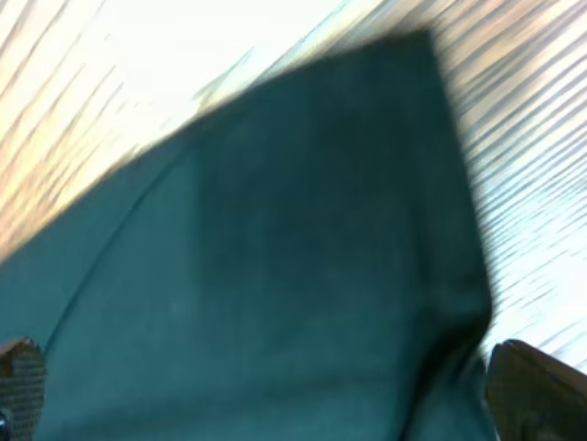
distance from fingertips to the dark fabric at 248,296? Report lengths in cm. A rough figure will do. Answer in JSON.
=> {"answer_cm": 11}
